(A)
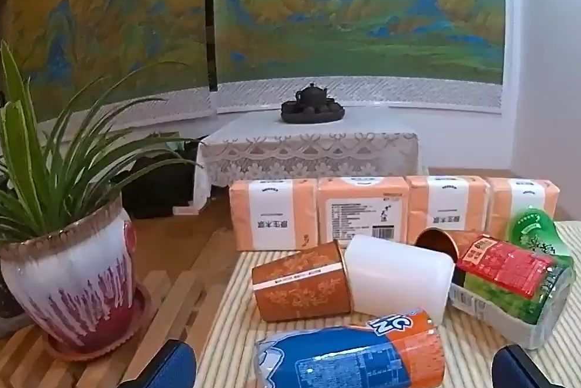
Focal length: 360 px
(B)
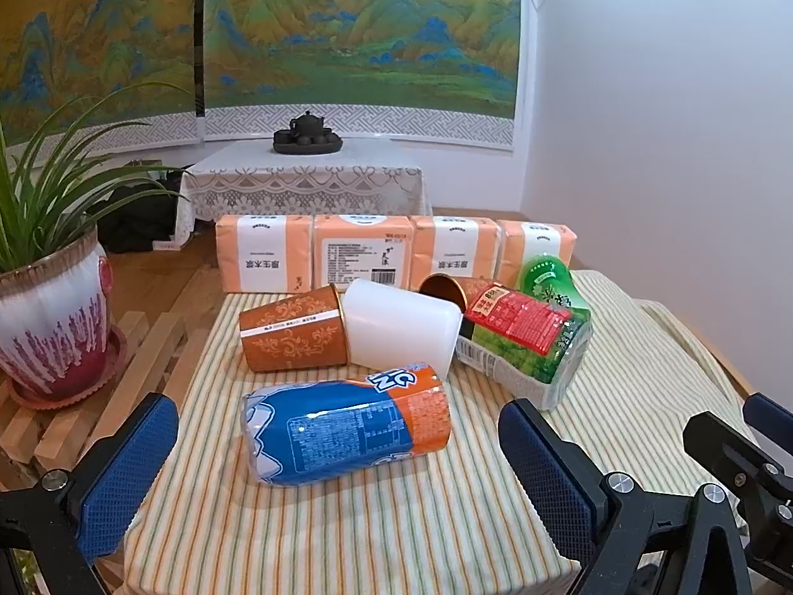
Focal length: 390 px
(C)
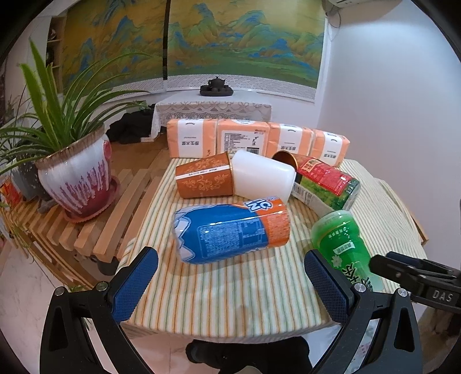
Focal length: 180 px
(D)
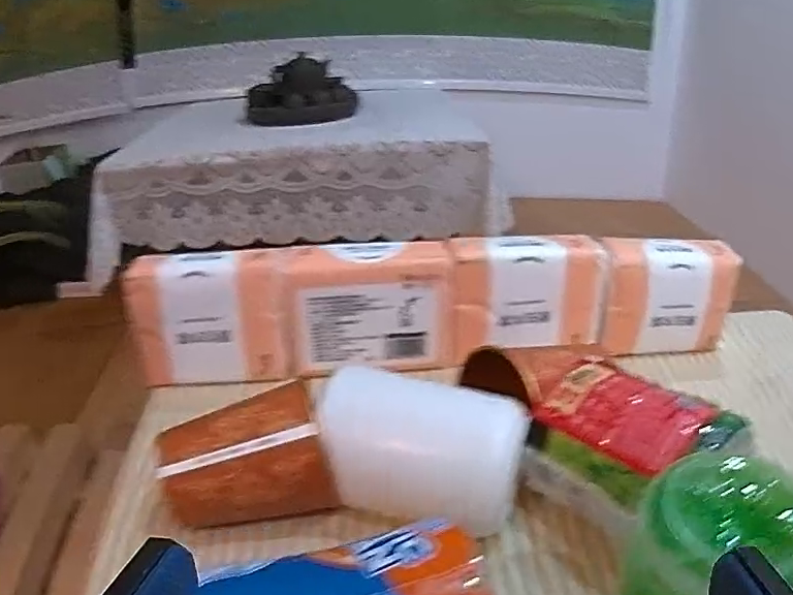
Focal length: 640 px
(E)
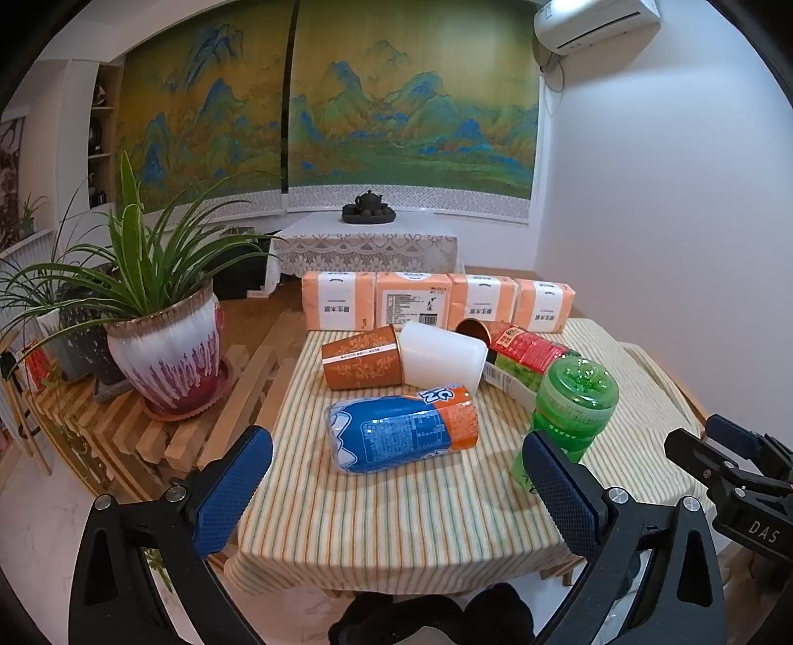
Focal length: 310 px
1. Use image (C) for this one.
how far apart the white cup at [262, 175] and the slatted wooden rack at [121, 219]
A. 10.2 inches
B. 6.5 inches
A.
